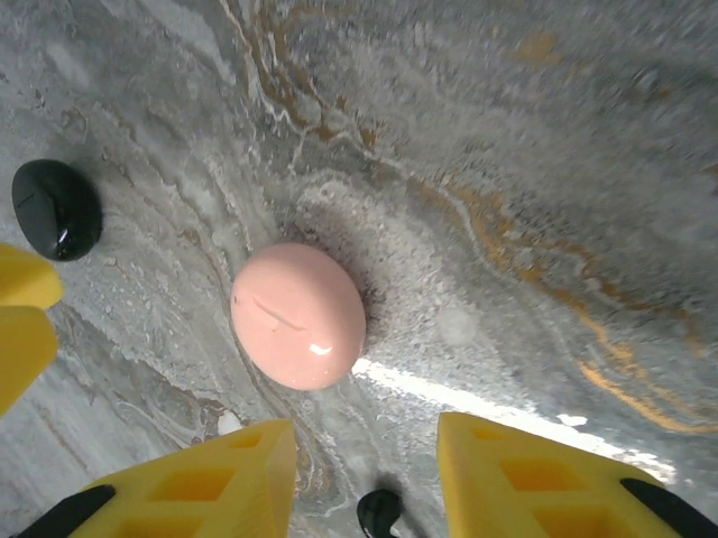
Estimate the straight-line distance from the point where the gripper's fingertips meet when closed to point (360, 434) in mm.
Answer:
70

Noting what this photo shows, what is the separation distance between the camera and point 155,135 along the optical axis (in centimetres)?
17.4

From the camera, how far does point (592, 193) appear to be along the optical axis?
100 millimetres

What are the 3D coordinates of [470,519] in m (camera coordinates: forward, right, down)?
(0.070, 0.018, 0.040)

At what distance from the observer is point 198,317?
7.54 inches

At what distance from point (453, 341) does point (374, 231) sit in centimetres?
4.0

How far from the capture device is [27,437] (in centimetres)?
35.4

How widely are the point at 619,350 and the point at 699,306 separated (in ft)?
0.06

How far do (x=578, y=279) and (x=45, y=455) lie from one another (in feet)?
1.35

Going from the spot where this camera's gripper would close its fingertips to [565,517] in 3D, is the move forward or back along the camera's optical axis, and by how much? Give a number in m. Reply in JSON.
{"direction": "back", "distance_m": 0.035}

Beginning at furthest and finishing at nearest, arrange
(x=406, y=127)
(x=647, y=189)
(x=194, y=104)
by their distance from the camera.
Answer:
(x=194, y=104), (x=406, y=127), (x=647, y=189)

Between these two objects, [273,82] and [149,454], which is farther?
[149,454]

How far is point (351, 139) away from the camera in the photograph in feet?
0.42

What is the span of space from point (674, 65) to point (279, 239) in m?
0.12

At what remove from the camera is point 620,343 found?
105mm

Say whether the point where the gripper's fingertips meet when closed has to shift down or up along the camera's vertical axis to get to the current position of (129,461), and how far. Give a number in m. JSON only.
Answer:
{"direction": "down", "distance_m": 0.084}

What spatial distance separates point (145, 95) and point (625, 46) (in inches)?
6.40

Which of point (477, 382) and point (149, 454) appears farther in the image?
point (149, 454)

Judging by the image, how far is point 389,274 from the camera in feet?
0.44

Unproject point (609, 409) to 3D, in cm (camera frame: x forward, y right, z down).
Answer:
(11.1, 6.4, 3.6)

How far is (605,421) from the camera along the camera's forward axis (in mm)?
112

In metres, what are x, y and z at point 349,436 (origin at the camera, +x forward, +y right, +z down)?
(0.163, -0.004, 0.063)

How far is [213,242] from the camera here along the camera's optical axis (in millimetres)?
173

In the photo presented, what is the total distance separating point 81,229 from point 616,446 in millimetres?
226

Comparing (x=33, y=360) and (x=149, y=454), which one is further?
(x=149, y=454)

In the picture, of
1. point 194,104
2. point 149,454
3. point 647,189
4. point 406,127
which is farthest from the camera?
point 149,454

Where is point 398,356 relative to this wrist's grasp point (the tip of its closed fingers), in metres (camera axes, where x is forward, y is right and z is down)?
(0.048, 0.011, -0.007)
